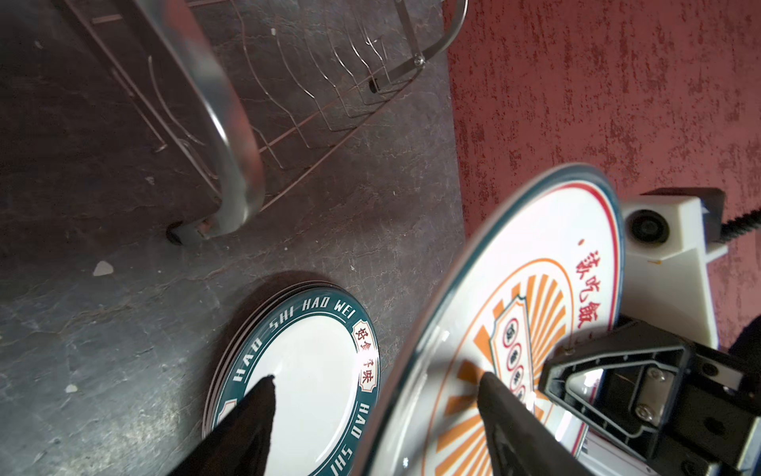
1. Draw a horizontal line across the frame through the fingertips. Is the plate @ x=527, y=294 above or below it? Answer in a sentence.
In the frame, the plate @ x=527, y=294 is above the fingertips.
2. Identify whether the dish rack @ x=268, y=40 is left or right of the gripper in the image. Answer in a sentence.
In this image, the dish rack @ x=268, y=40 sits on the gripper's left.
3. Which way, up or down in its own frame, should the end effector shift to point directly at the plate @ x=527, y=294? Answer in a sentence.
In the gripper's own frame, the vertical direction toward the plate @ x=527, y=294 is up.
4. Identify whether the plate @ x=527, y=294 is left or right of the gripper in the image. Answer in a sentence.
In this image, the plate @ x=527, y=294 sits on the gripper's right.
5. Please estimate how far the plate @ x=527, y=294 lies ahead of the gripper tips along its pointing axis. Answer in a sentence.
Counting only the direction the gripper points, the plate @ x=527, y=294 is ahead of the jaw tips by 2.3 cm.
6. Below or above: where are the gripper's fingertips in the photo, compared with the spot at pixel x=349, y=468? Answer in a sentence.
In the photo, the gripper's fingertips are above the spot at pixel x=349, y=468.
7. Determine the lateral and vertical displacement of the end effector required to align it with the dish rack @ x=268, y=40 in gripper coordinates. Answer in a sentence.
To line the gripper up with the dish rack @ x=268, y=40 in its own frame, it should move 10.7 cm to the left and 13.0 cm up.
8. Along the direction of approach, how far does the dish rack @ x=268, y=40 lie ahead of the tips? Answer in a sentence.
Depth-wise, along the approach, the dish rack @ x=268, y=40 lies in front of the fingers by 25.1 cm.
